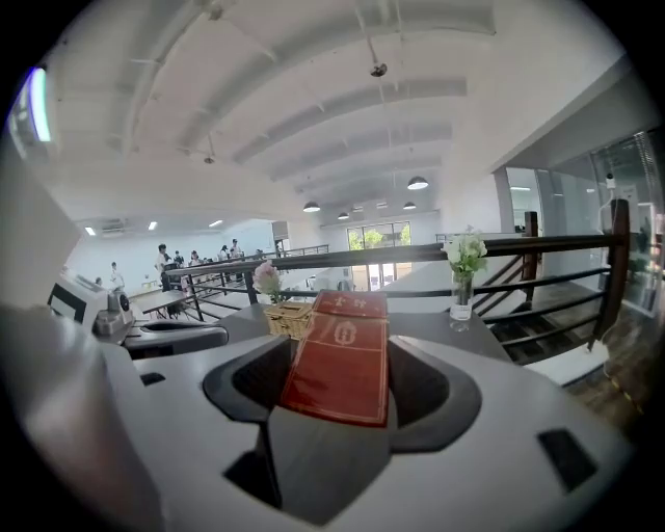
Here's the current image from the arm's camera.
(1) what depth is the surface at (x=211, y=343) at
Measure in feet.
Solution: 0.4
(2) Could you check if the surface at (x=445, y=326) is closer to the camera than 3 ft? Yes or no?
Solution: yes
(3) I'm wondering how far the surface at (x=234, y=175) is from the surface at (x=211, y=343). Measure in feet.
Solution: 16.5
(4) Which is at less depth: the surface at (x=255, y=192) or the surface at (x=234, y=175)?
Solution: surface at (x=234, y=175)
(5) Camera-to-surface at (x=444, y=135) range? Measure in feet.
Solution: 9.4
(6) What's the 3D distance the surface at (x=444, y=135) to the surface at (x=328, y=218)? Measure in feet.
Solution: 14.6
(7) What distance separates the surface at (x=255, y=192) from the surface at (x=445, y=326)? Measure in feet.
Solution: 17.2
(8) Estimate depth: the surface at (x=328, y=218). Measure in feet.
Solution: 18.8
